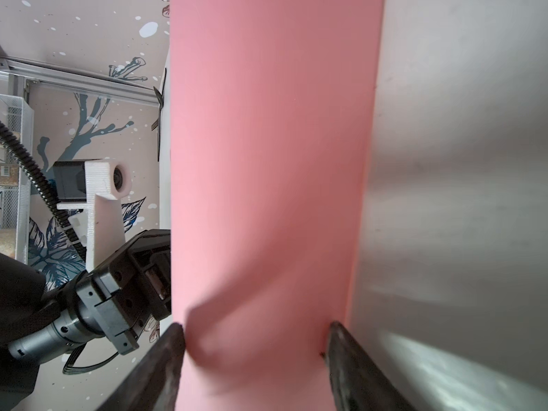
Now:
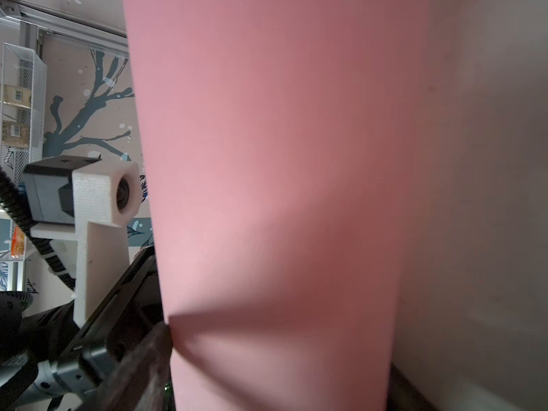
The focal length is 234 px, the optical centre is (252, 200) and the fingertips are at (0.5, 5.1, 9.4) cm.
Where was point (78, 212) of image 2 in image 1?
[88, 189]
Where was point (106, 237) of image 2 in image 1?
[107, 208]
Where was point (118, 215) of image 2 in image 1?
[115, 191]
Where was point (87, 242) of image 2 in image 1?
[94, 209]
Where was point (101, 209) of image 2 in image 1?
[104, 185]
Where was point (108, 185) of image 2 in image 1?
[108, 169]
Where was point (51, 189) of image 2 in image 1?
[71, 175]
